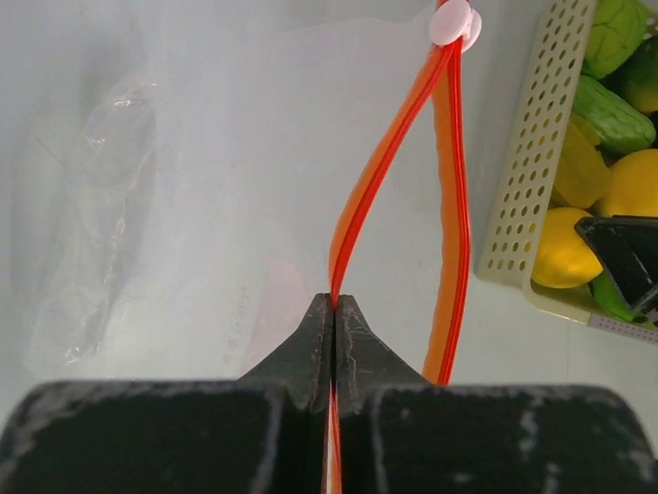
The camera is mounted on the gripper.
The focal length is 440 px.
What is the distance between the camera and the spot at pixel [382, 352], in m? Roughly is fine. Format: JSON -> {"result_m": 0.09}
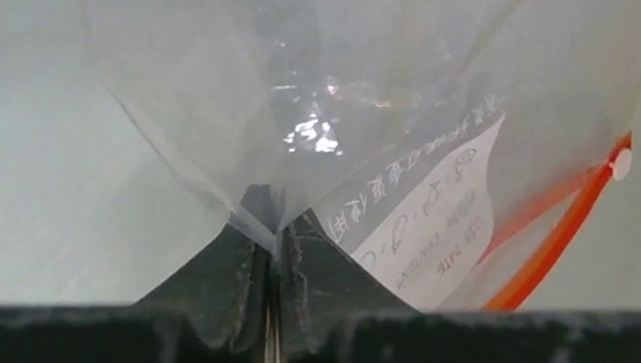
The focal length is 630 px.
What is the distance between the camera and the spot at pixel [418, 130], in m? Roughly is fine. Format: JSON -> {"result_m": 0.21}
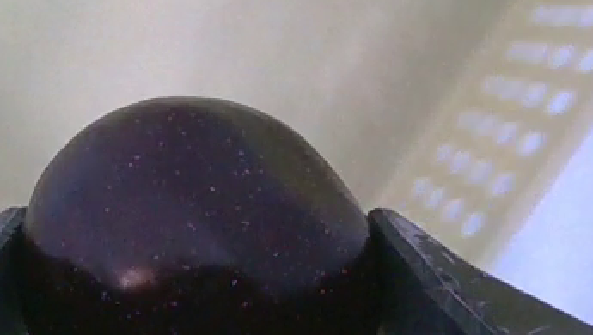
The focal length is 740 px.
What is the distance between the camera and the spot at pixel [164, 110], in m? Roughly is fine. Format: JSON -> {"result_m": 0.13}
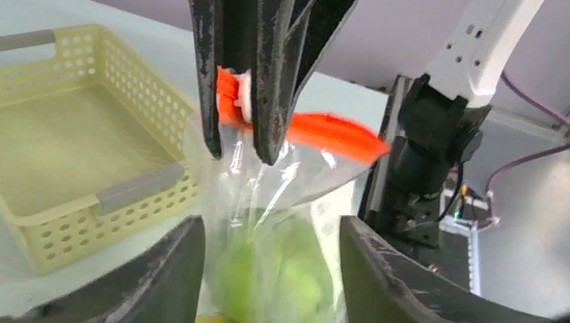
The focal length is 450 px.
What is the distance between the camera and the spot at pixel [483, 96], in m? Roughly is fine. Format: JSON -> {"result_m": 0.45}
